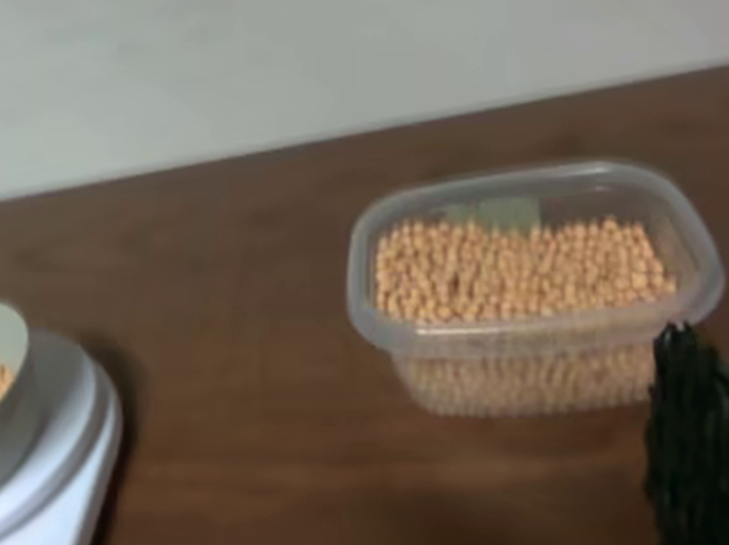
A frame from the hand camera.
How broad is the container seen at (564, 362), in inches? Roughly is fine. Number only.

6

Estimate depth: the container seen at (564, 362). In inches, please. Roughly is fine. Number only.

13

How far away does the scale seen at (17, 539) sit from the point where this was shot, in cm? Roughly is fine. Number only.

34

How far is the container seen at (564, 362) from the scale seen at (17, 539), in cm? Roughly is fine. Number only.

26

